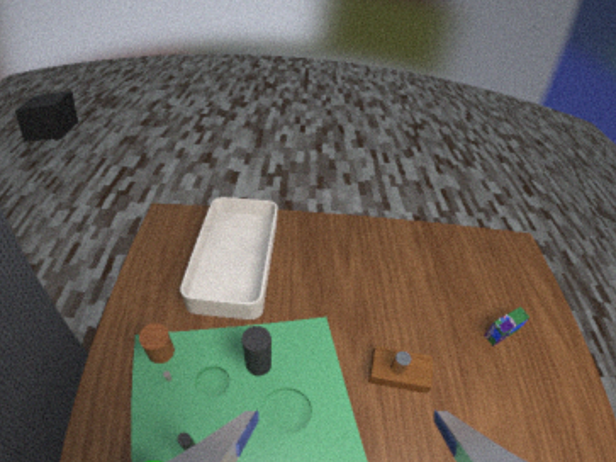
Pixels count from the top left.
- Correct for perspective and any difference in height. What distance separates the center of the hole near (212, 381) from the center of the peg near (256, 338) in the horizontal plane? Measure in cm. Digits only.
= 4.7
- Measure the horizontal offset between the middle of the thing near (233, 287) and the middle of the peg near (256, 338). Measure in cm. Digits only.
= 15.2
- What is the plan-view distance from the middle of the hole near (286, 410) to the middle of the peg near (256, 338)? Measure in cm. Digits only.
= 5.3
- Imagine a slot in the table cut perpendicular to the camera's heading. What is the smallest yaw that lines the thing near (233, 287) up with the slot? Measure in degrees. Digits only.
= 87
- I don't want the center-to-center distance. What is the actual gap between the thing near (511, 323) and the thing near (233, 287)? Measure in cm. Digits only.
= 25.6
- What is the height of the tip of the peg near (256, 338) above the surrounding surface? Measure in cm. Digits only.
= 4.8
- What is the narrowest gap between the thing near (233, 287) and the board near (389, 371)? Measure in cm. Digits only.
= 12.5
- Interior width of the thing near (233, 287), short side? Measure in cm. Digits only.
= 8.4
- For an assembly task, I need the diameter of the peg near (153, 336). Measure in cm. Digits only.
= 2.9
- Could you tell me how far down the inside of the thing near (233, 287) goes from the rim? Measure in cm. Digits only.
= 2.4
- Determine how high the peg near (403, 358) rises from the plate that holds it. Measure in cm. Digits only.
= 2.0
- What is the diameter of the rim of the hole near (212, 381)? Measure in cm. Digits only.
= 3.3
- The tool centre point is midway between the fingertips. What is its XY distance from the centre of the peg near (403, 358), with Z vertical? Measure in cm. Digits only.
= 14.6
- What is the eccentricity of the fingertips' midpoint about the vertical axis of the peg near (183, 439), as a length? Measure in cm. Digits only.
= 9.3
